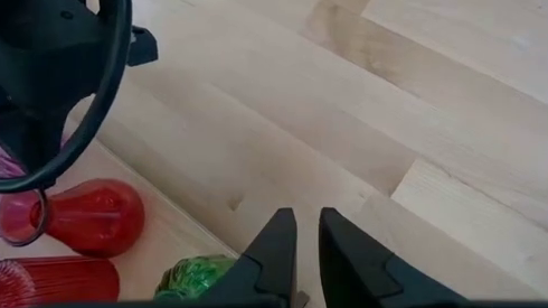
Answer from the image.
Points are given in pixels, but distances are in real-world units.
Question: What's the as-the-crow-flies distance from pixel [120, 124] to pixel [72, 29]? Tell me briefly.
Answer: roughly 267 mm

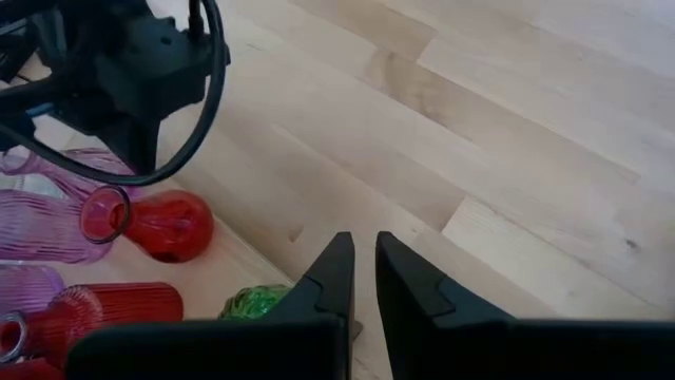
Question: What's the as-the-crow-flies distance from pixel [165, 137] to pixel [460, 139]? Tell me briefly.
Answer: roughly 359 mm

